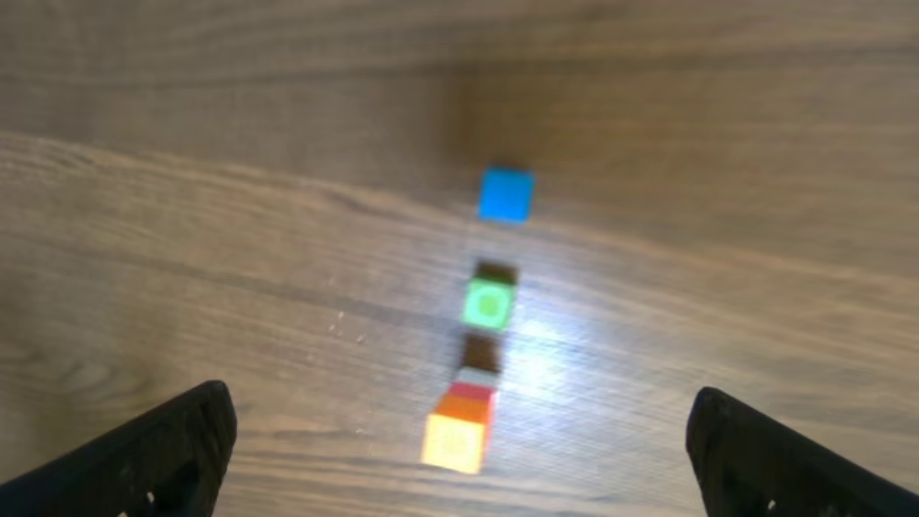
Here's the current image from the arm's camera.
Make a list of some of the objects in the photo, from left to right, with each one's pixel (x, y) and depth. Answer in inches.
orange cube: [458, 428]; 8.9 in
green cube: [488, 303]; 10.4 in
blue cube: [506, 197]; 10.2 in

